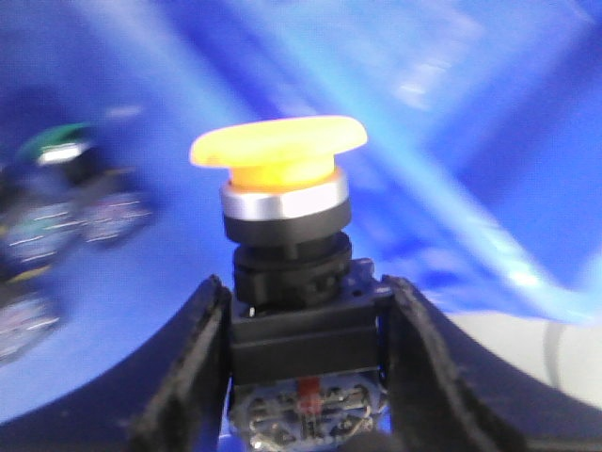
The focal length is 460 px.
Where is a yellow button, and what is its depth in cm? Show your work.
Pixel: (280, 154)
Edge pixels: (196, 164), (357, 146)
Apparent size = √((357 - 196)² + (164 - 146)²) = 162 px
Physical size ≈ 3.5 cm
Distance from the camera = focal length × physical size / apparent size = 460 × 3.5 / 162 = 9.9 cm
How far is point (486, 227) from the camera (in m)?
0.205
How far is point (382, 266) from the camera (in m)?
0.277
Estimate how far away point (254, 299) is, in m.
0.102
